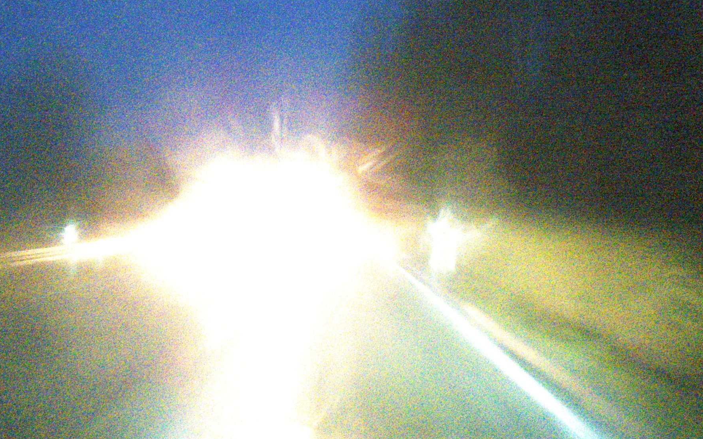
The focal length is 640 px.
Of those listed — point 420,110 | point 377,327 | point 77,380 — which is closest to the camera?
point 77,380

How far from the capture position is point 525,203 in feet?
73.1

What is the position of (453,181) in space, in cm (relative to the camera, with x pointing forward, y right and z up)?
(3663, 586, 204)

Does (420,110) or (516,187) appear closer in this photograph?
(516,187)

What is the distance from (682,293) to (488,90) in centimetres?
2410

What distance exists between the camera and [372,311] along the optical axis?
9.95 metres

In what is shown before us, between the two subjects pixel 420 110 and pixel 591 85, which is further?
pixel 420 110

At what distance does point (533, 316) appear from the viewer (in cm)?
857

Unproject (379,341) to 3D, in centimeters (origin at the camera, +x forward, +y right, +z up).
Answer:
(759, 34, -137)

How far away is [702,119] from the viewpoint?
11.6 metres

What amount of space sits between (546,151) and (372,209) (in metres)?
6.58

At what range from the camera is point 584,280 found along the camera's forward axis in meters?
10.6

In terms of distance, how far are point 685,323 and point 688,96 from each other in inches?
235

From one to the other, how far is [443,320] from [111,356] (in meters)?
4.64

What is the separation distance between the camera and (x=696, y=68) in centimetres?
1086

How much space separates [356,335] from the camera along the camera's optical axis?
7745mm

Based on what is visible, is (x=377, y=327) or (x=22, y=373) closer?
(x=22, y=373)

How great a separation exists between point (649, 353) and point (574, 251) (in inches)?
245

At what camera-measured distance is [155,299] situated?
1096cm

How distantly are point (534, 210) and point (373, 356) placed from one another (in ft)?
50.1

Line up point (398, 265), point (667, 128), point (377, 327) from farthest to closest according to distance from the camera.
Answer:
point (398, 265) → point (667, 128) → point (377, 327)

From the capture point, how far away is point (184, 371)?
6309mm

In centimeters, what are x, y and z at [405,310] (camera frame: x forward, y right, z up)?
(1003, 84, -135)
